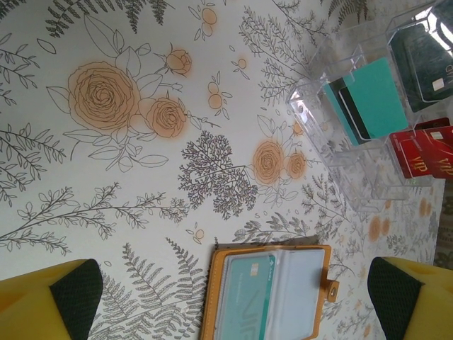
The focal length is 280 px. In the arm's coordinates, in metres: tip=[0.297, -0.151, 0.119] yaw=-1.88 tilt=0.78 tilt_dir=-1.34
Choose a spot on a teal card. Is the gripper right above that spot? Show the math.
Teal card: pixel (244, 301)
Spot straight below the gripper: (125, 216)
Gap right in the image ~ 0.094 m
Gap up in the image ~ -0.090 m
Image right, in the arm's axes = (cos(yaw), sin(yaw)) = (cos(-1.88), sin(-1.88)) = (-0.304, -0.953)
Image up, in the arm's axes = (-sin(yaw), cos(yaw)) = (0.953, -0.304)
Move = gap right * image right + gap up * image up = 0.094 * (-0.304, -0.953) + (-0.090) * (0.953, -0.304) = (-0.114, -0.062) m
New position = tip + move = (0.297, -0.151) + (-0.114, -0.062) = (0.183, -0.213) m
Length of the move = sqrt((-0.114)**2 + (-0.062)**2) = 0.130 m
Lined up (within 0.02 m)? 0.130 >= 0.02, so no
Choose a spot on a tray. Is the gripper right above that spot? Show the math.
Tray: pixel (333, 149)
Spot straight below the gripper: (125, 216)
Gap right in the image ~ 0.238 m
Gap up in the image ~ 0.038 m
Image right, in the arm's axes = (cos(yaw), sin(yaw)) = (cos(-1.88), sin(-1.88)) = (-0.304, -0.953)
Image up, in the arm's axes = (-sin(yaw), cos(yaw)) = (0.953, -0.304)
Move = gap right * image right + gap up * image up = 0.238 * (-0.304, -0.953) + 0.038 * (0.953, -0.304) = (-0.036, -0.238) m
New position = tip + move = (0.297, -0.151) + (-0.036, -0.238) = (0.261, -0.389) m
Length of the move = sqrt((-0.036)**2 + (-0.238)**2) = 0.241 m
Lined up (within 0.02 m)? 0.241 >= 0.02, so no
